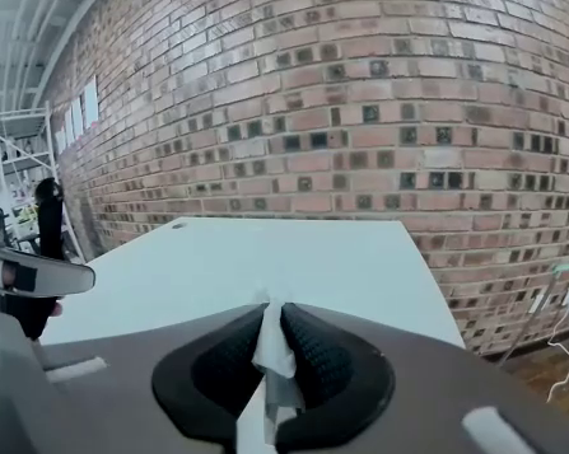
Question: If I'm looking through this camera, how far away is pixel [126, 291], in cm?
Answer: approx. 29.8 cm

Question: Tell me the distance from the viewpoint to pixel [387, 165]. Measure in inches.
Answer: approx. 18.1 in

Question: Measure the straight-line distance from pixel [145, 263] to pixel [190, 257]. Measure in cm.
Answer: approx. 11.7 cm

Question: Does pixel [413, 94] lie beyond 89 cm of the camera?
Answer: no

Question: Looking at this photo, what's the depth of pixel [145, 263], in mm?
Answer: approx. 398 mm

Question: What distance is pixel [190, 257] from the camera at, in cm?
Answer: approx. 41.8 cm

